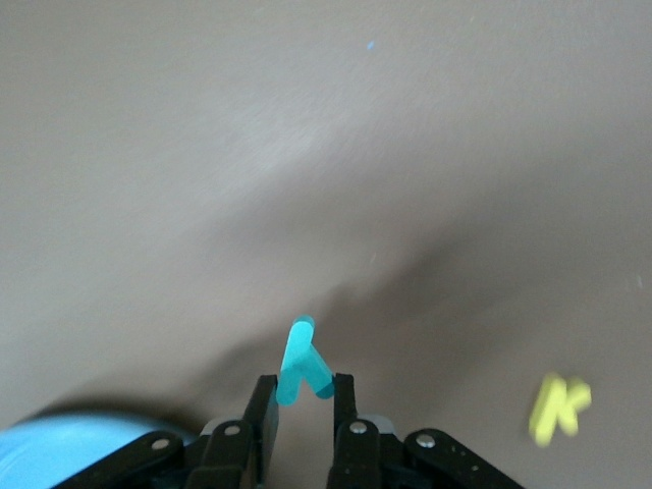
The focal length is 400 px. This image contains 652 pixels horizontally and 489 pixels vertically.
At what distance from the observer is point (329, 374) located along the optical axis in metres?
0.150

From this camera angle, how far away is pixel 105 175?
189 millimetres

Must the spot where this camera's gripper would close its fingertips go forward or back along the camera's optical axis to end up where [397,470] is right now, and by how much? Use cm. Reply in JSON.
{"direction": "back", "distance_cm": 5.8}

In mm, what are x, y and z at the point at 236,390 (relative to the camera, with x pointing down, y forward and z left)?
(75, 208, 49)

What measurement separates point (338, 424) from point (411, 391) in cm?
9.6

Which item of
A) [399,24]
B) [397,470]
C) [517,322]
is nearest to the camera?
[397,470]

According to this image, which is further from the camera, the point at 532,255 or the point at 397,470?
the point at 532,255

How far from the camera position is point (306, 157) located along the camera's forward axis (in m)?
0.188

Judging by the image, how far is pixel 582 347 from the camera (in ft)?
0.669

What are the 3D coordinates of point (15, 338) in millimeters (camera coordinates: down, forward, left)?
(47, 203, 162)

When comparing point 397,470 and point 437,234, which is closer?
point 397,470

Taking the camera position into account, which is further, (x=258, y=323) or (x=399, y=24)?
(x=258, y=323)

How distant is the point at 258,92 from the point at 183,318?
0.385ft

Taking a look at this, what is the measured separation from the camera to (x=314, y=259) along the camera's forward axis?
0.196 metres

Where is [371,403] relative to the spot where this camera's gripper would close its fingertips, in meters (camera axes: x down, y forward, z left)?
(0.020, 0.045, -0.033)

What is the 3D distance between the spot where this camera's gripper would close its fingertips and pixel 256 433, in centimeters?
4.2

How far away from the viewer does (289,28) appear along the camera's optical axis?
17.8cm

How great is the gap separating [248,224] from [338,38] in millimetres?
96

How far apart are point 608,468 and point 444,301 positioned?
5.33 inches

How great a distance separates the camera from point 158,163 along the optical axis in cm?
18.8

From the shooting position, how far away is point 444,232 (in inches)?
7.63

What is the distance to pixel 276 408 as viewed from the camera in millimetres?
160

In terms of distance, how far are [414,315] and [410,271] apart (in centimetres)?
2.3

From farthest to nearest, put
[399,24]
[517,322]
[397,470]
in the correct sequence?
[517,322] > [399,24] > [397,470]

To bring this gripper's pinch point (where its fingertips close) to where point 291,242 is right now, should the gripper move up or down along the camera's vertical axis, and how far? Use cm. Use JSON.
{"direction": "up", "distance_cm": 6.5}

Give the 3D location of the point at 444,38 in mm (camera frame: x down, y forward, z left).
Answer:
(-96, 179, -53)

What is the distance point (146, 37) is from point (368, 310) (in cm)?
16.6
